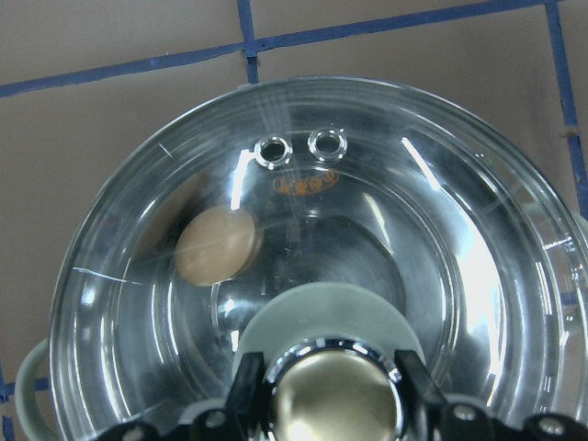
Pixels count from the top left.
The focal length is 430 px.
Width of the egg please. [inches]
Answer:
2.2 inches
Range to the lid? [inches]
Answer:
9.4 inches
